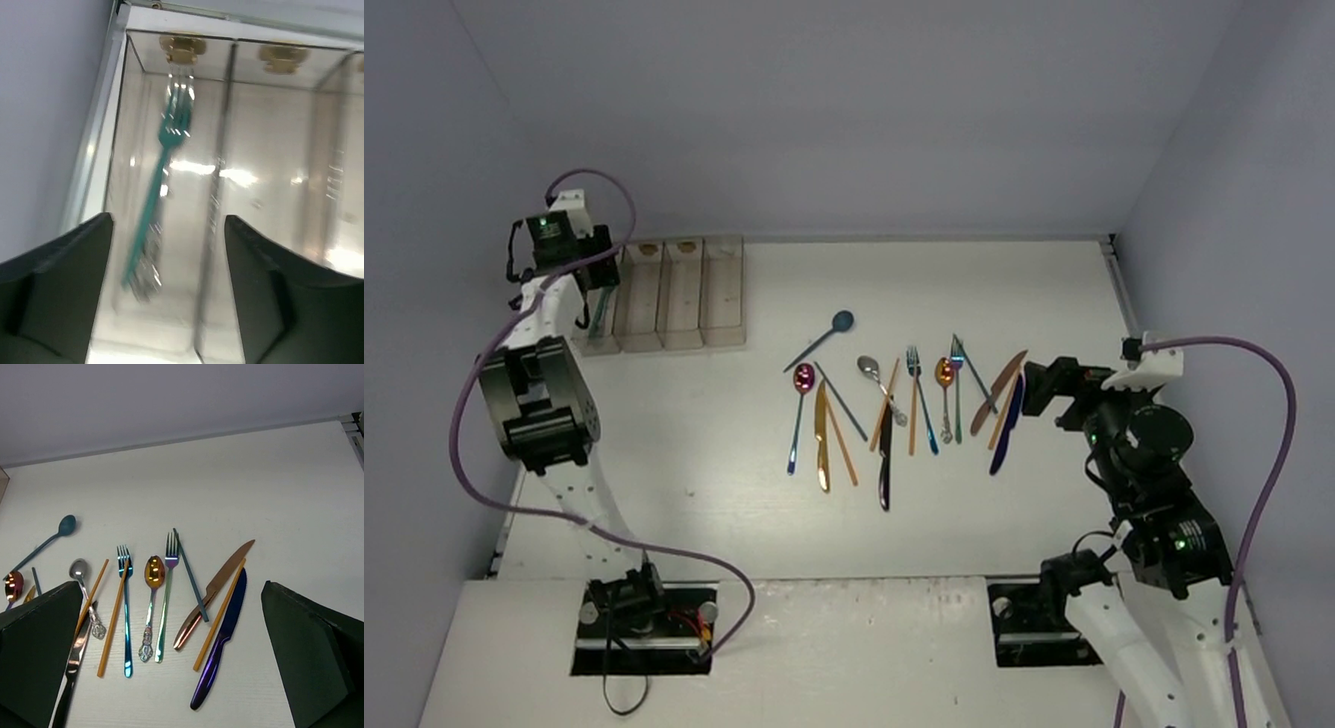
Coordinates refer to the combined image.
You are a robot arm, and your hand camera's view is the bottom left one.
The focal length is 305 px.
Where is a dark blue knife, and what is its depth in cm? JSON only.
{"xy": [233, 612], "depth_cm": 43.6}
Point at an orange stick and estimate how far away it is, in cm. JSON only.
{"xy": [218, 617], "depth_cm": 43.6}
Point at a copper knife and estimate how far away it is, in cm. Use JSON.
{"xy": [221, 585], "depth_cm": 46.3}
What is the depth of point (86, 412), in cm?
65.3
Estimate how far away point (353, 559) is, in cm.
44.5
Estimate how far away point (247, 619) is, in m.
0.429
